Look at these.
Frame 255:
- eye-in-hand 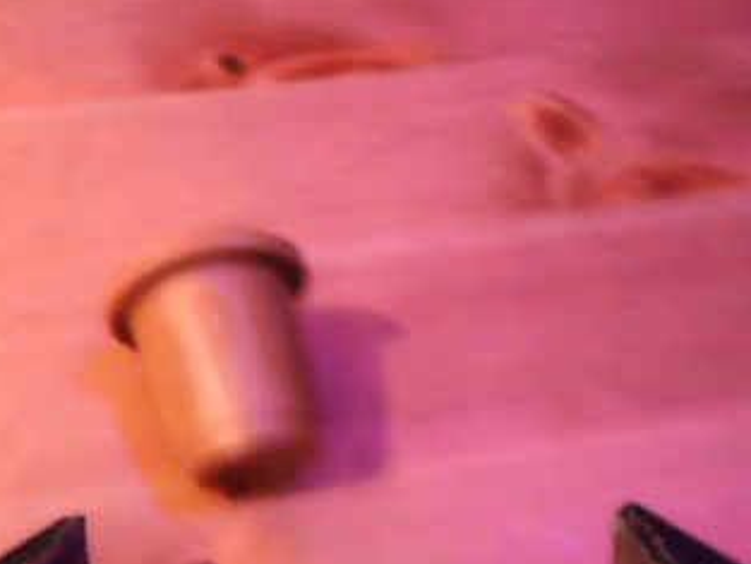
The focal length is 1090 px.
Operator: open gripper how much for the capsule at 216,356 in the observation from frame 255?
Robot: 2.3 cm
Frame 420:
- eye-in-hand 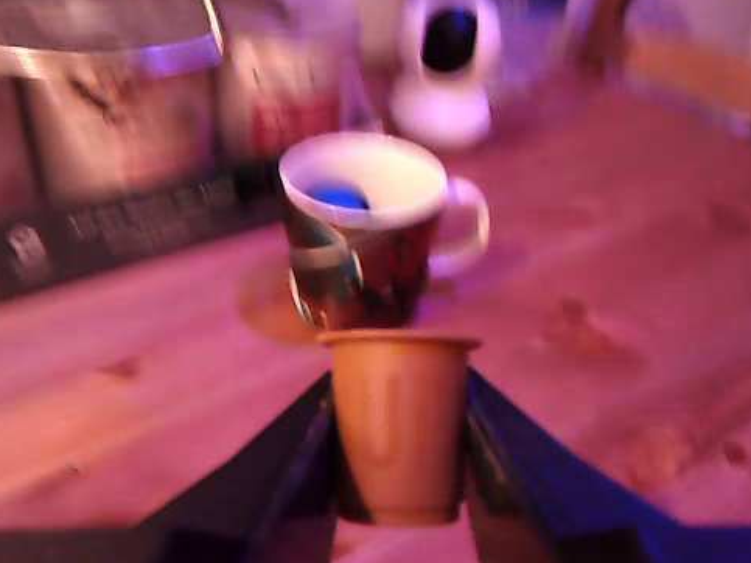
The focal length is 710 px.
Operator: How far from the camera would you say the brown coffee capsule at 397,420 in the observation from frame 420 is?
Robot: 10.5 cm
